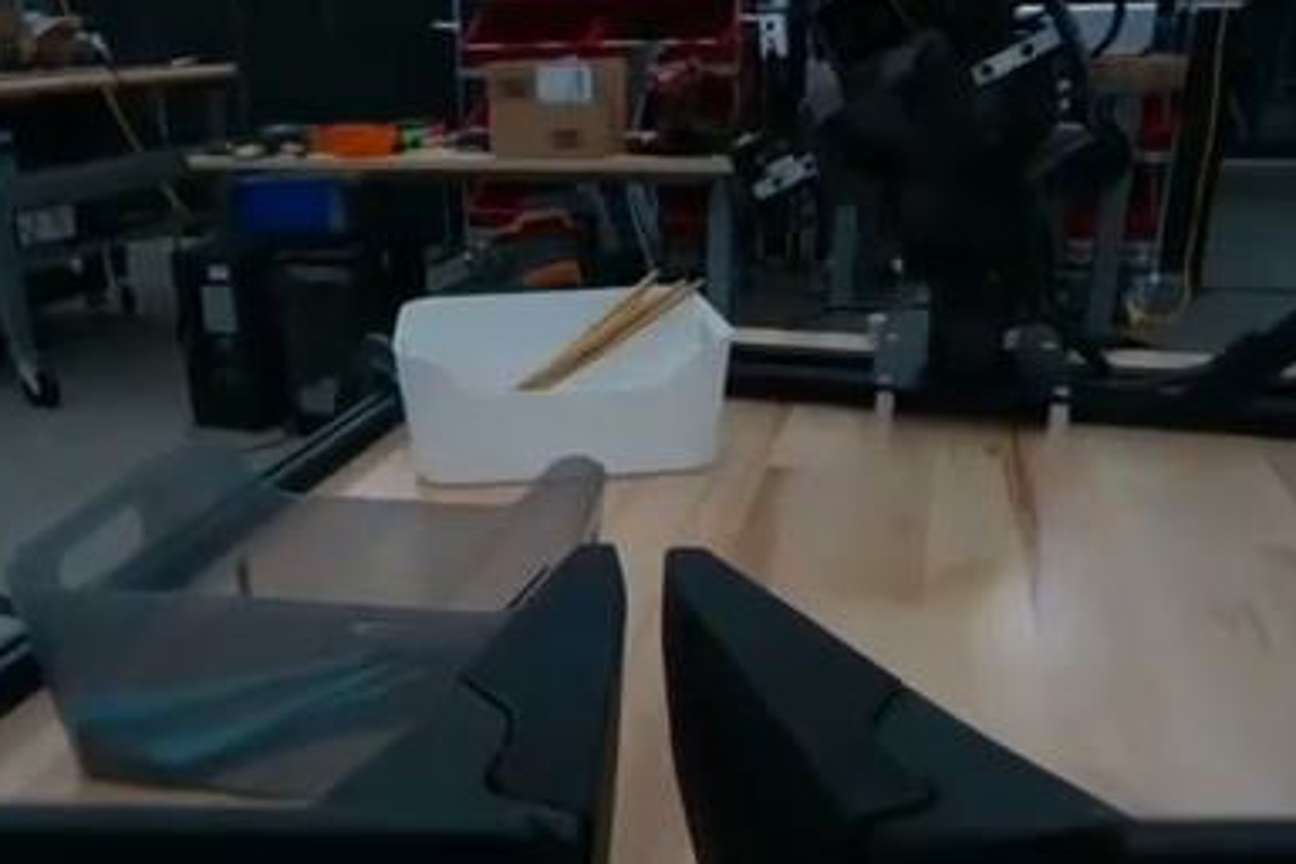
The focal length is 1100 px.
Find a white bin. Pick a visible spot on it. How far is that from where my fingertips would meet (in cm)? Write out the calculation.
Where the fingertips would meet: at (658, 609), depth ≈ 11.0 cm
White bin: at (629, 413), depth ≈ 62.0 cm
Ahead = object depth - fingertip depth = 62.0 - 11.0 = 51.0 cm
Right of the fingertips ≈ 3.1 cm
Down from the fingertips ≈ -2.2 cm
Distance = sqrt(ahead^2 + right^2 + down^2) = sqrt(51.0^2 + 3.1^2 + (-2.2)^2) = 51.1 cm
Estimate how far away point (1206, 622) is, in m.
0.463
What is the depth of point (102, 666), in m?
0.366
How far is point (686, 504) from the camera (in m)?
0.601
